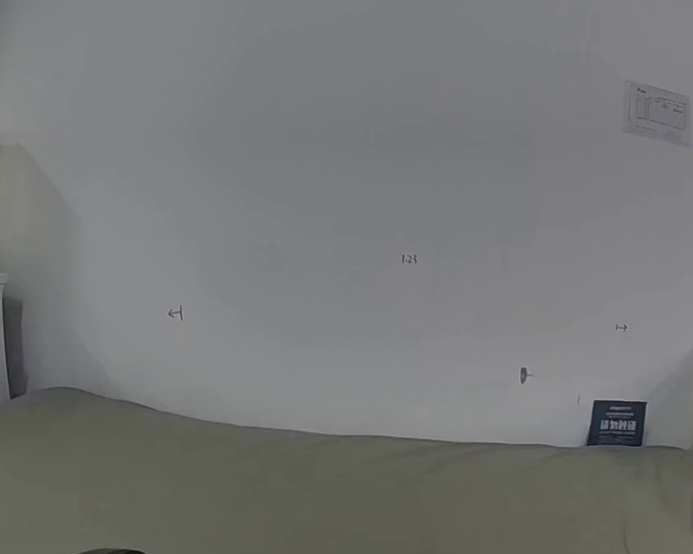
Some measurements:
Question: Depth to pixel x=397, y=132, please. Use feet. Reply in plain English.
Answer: It's roughly 4.0 ft from the lens.

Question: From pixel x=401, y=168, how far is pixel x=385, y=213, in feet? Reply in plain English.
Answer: Estimated: 0.4 ft.

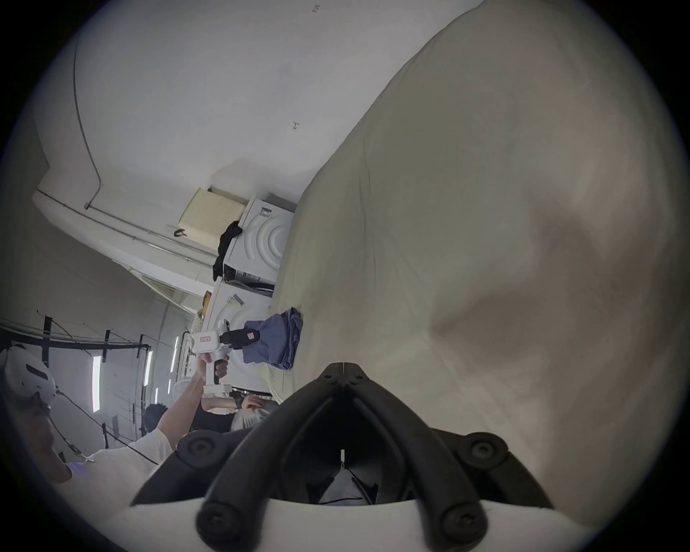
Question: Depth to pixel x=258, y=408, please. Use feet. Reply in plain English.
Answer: It's roughly 2.9 ft from the lens.

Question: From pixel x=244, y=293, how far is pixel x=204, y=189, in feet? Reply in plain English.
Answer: Estimated: 3.2 ft.

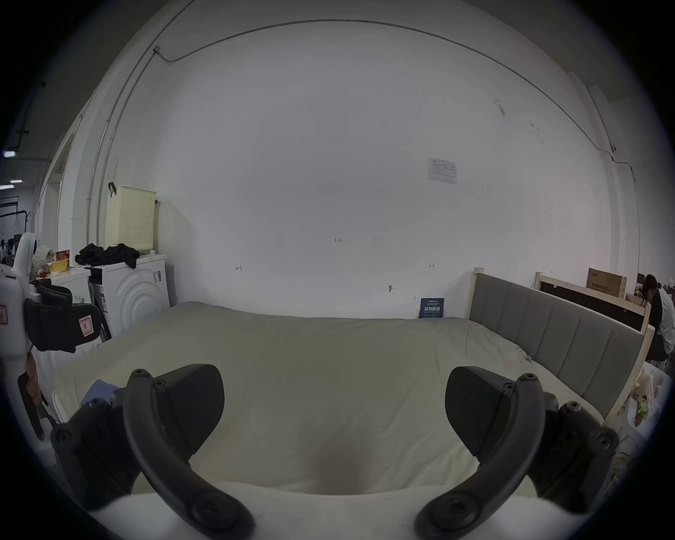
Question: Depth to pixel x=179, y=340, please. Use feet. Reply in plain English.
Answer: It's roughly 2.3 ft from the lens.

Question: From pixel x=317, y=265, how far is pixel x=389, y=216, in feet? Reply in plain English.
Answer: Estimated: 1.7 ft.

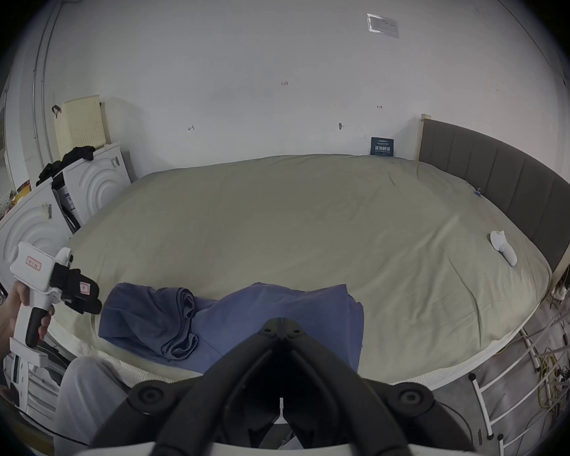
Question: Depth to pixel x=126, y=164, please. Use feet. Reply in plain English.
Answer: It's roughly 3.8 ft from the lens.

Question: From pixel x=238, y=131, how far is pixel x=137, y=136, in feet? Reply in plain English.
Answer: Estimated: 2.8 ft.

